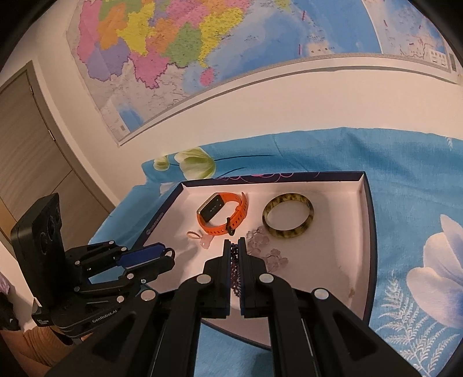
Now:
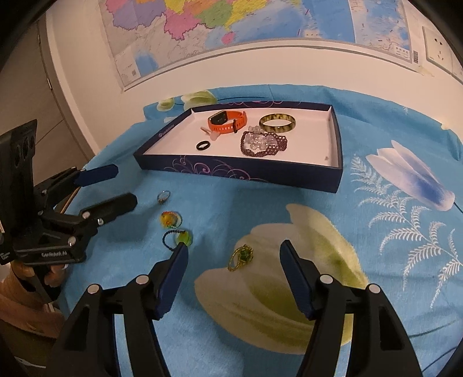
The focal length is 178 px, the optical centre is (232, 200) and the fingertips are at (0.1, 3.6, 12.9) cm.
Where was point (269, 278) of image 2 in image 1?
out of view
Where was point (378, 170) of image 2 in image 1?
[417, 299]
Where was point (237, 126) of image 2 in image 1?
[233, 226]
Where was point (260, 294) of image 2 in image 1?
out of view
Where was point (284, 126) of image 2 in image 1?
[295, 228]
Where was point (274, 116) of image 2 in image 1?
[284, 197]
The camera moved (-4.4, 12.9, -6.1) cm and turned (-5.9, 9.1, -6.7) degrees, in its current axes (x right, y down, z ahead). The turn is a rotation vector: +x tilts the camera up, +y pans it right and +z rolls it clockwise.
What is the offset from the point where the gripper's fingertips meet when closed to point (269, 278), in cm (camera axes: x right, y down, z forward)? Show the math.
Match in image 1: out of view, so can't triangulate
Estimated depth ≈ 12.1 cm
Right of the camera ≈ 2.7 cm
Down from the camera ≈ 5.8 cm
Offset = (right, down, depth) − fingertips = (2.7, 5.8, 12.1) − (0.1, 3.6, 12.9) = (2.6, 2.2, -0.8) cm
Between the fingers? no
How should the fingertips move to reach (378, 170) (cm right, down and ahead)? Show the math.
Match in image 1: (417, 299)
Lens distortion: too large to triangulate
Estimated depth ≈ 16.1 cm
Right of the camera ≈ 18.0 cm
Down from the camera ≈ -3.6 cm
Offset = (right, down, depth) − fingertips = (18.0, -3.6, 16.1) − (0.1, 3.6, 12.9) = (17.9, -7.2, 3.2) cm
Between the fingers? no
